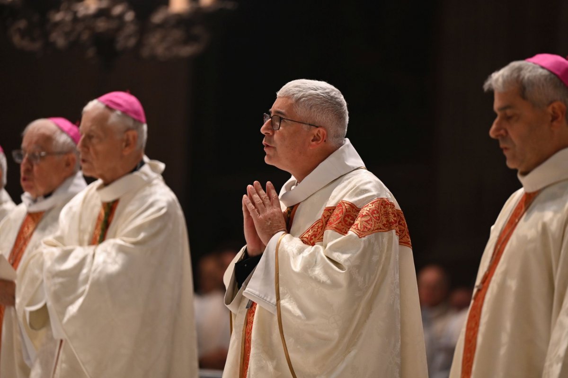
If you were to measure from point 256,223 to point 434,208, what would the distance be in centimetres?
1412

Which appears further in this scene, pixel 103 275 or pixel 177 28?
pixel 177 28

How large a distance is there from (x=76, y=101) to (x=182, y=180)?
189cm

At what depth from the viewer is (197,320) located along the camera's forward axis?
18703mm

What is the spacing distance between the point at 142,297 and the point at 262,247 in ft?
6.81

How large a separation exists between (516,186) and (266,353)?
1312 centimetres

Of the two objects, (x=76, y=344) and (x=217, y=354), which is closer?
(x=76, y=344)

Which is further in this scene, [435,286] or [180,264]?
[435,286]

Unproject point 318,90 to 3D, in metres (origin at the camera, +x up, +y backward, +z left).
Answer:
(0.45, -7.74, -0.16)

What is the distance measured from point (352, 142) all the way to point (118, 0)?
14.6 ft

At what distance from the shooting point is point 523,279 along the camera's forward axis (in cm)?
814

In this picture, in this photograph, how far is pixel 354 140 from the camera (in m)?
22.6

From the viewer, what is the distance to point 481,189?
2058 centimetres

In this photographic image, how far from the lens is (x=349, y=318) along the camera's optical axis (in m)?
6.98

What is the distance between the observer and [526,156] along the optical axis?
8.57 meters

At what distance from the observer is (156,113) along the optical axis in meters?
24.7

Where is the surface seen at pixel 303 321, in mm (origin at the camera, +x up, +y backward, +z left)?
(-546, -7031, -79)

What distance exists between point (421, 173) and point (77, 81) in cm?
563

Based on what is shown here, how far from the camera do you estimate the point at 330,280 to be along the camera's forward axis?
7008mm

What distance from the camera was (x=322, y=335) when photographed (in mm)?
6980

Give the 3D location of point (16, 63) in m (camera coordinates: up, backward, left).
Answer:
(1.81, -24.61, 3.85)

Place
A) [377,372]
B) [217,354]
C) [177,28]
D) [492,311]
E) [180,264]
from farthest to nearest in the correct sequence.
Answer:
[177,28]
[217,354]
[180,264]
[492,311]
[377,372]

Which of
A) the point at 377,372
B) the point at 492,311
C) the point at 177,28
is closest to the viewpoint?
the point at 377,372
